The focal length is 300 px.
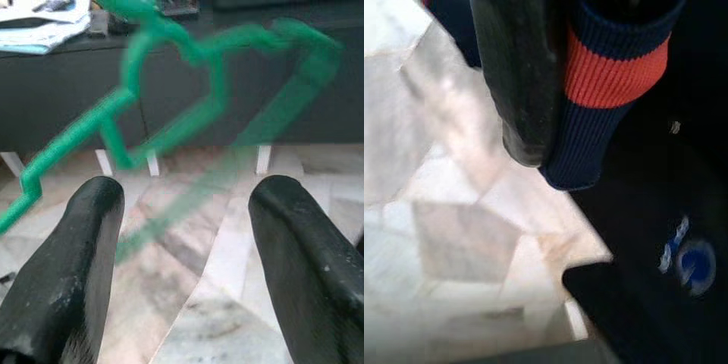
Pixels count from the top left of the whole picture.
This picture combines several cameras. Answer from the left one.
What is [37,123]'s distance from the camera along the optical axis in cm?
87.4

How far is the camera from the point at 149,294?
2.617ft

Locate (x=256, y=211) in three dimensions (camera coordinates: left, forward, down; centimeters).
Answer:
(-2.4, 10.2, 1.0)

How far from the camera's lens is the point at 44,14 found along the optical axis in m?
0.76

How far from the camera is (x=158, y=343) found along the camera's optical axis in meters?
0.71

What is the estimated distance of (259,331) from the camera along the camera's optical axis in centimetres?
71.8

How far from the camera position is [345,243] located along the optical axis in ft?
0.23

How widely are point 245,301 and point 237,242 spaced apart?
0.583 feet

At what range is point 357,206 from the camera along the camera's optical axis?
961 millimetres

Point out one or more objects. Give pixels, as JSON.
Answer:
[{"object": "green hanger", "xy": [172, 114]}]

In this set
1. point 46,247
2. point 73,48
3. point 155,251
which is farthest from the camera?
point 155,251

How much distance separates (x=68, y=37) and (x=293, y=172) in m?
0.82

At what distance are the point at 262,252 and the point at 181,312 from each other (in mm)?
726

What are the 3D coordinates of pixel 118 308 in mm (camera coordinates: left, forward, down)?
(165, 776, 329)

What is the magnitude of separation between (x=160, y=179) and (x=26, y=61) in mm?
562

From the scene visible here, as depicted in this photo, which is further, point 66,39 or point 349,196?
point 349,196

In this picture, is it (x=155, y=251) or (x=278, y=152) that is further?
(x=278, y=152)

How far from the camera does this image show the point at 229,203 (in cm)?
100.3
